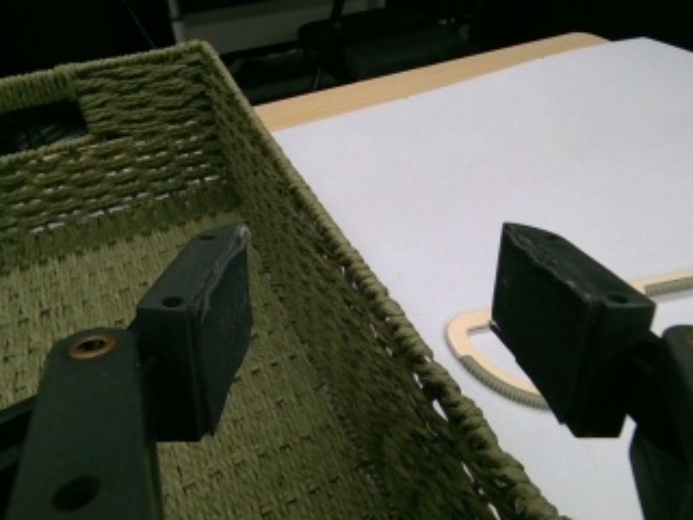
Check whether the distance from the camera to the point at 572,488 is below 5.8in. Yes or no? no
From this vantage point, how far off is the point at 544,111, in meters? 0.496m
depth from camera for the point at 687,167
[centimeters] 42.0cm
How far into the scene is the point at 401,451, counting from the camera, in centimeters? 17.3cm
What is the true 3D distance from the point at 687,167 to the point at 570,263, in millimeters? 431mm
